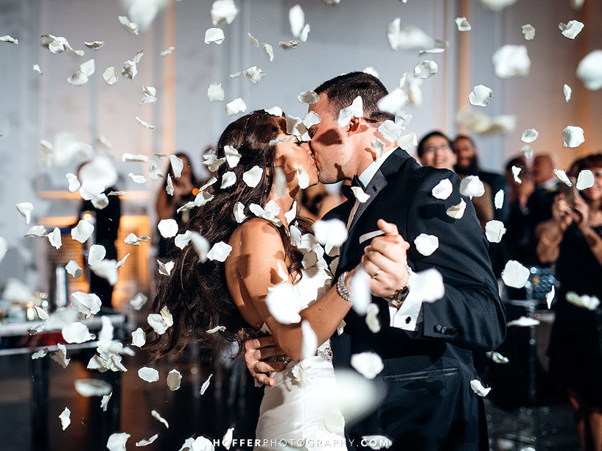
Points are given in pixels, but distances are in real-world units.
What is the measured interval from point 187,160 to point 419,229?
304 cm

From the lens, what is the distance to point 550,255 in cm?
358

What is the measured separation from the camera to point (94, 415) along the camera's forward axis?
10.8 feet

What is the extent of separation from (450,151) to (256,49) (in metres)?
1.89

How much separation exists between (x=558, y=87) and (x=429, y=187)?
6061 millimetres

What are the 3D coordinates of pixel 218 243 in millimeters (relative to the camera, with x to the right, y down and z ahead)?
(-217, 46, 1609)

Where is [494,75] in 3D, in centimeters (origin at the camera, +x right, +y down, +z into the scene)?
(209, -162, 662)

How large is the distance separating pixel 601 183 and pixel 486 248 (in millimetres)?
2100

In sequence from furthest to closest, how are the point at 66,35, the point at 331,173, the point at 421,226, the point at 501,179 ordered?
1. the point at 66,35
2. the point at 501,179
3. the point at 331,173
4. the point at 421,226

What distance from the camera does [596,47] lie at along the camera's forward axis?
6381mm

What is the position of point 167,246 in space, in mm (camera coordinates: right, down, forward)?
(-459, 74, 2109)

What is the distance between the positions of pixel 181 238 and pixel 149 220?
434 cm

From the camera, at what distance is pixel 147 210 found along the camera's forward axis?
583 cm

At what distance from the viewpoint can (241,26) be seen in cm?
566

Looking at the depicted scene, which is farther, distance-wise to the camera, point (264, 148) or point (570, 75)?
point (570, 75)

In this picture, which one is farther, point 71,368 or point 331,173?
point 71,368

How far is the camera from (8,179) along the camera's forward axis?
549 cm

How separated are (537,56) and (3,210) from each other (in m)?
5.61

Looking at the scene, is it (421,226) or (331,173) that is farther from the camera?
(331,173)

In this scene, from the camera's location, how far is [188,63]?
228 inches

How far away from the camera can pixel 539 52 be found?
21.8 ft

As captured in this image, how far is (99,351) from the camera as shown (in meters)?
1.55

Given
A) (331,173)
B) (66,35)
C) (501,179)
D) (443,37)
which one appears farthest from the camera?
(443,37)
